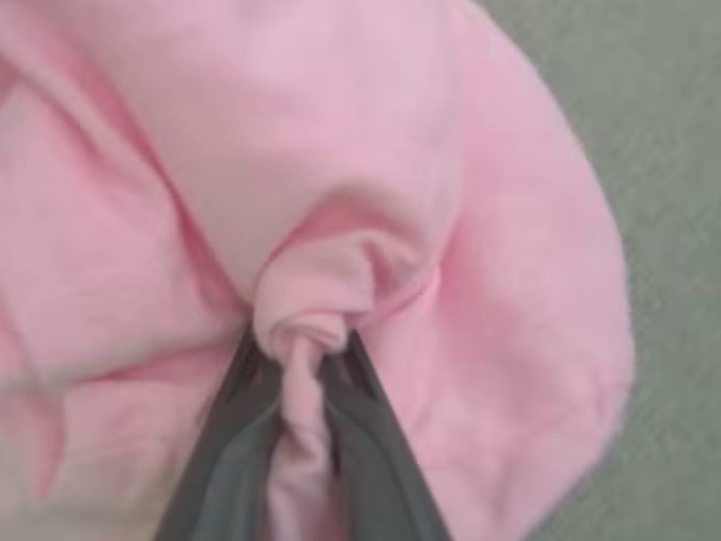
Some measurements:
How far from the camera would you say the surface at column 575, row 32 is?
(A) 206 mm
(B) 134 mm

A

Does the surface at column 670, row 383 appear closer to the camera than the surface at column 619, row 35 in this picture?
(A) Yes
(B) No

A

Does the surface at column 624, row 58 appear closer to the camera than the surface at column 562, row 523 in this picture?
(A) No
(B) Yes

A

Tell me the distance between the surface at column 624, row 58 and the surface at column 663, row 21.
(A) 32 mm
(B) 20 mm

A

Compute the norm of the vector from the surface at column 575, row 32 to the surface at column 640, row 22.
(A) 64 mm
(B) 31 mm

B

So how far away from us is the surface at column 663, row 21 in this picture?
(A) 220 mm
(B) 473 mm
(C) 48 mm
(D) 102 mm

A

